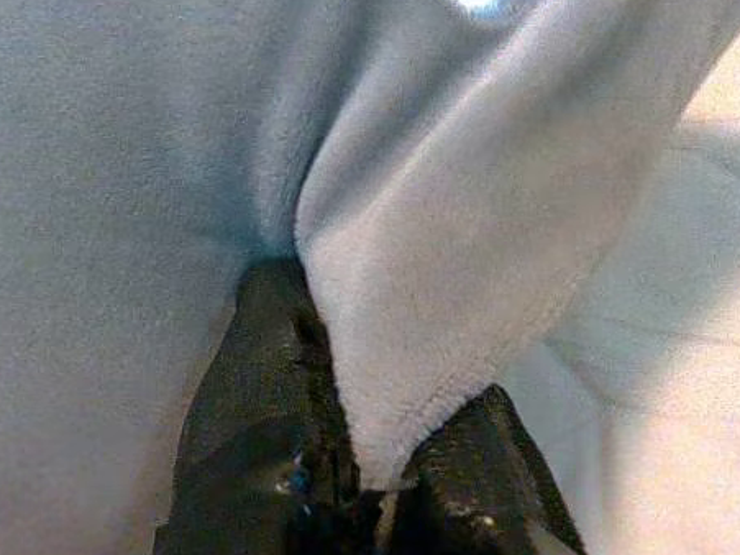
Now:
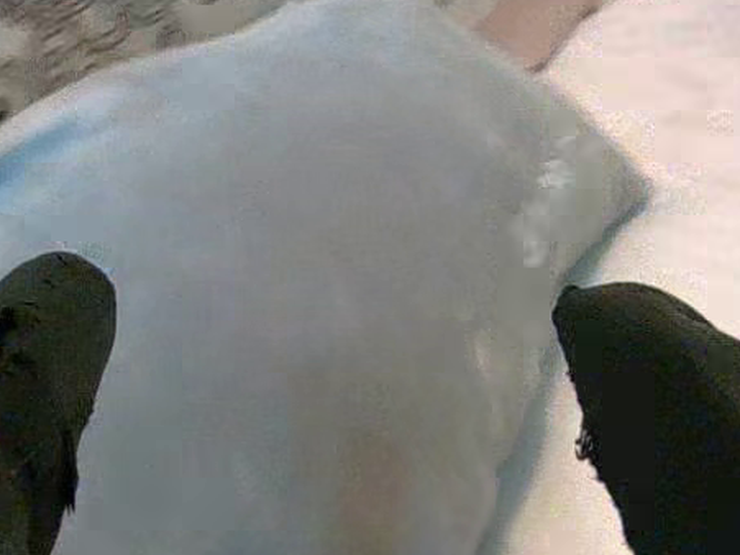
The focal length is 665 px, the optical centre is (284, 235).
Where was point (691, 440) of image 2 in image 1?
on the gripper
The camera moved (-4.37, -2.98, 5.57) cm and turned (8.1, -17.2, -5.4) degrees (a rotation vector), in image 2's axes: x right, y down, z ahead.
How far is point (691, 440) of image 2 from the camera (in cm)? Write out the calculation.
Match in image 1: it moves with the camera, so can't triangulate
Estimated depth ≈ 7.3 cm
